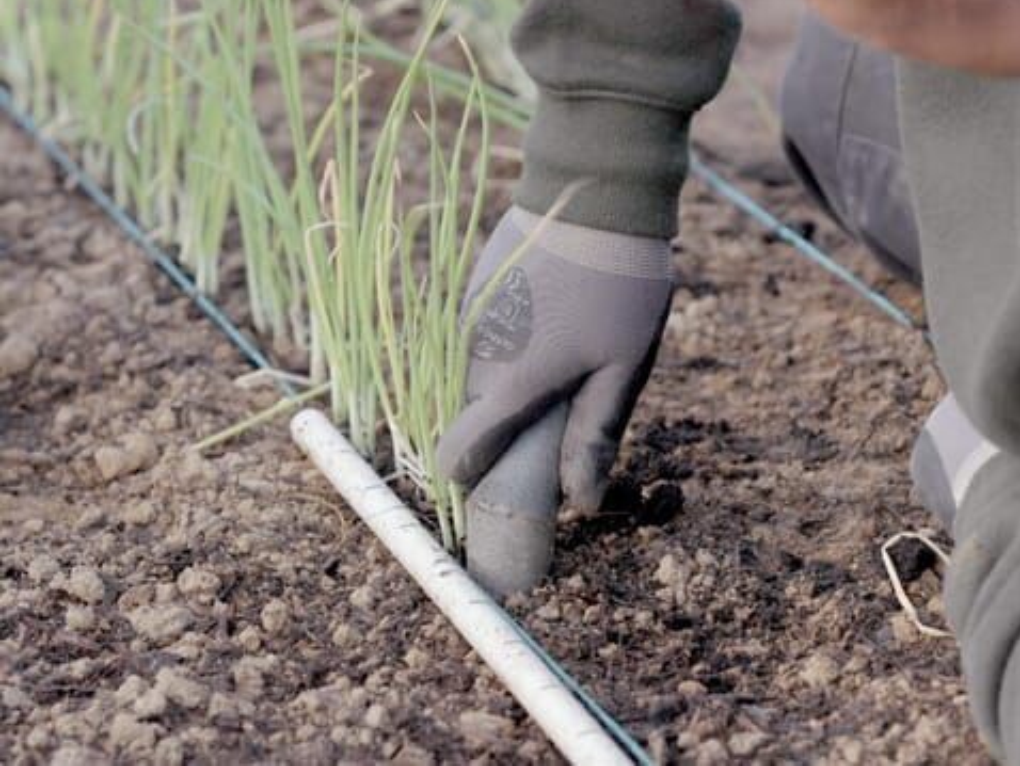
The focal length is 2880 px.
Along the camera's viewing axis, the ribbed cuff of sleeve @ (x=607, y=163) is 61.9 inches out.
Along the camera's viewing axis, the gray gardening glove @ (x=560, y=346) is 62.1 inches out.
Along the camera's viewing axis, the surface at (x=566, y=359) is 62.1 inches out.
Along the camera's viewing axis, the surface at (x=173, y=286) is 77.0 inches out.
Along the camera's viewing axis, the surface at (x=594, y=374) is 62.6 inches out.
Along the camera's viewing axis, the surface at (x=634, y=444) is 68.3 inches out.
